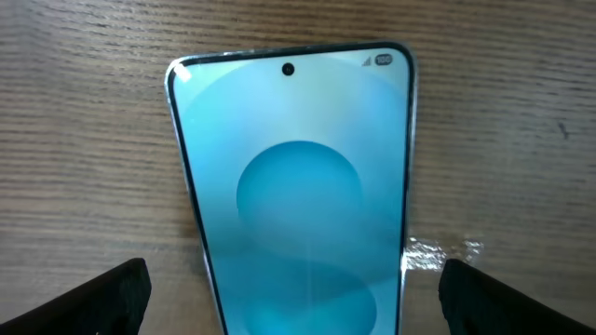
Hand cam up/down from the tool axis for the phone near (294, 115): Up.
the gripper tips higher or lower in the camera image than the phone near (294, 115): Lower.
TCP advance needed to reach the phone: 1.4 cm.
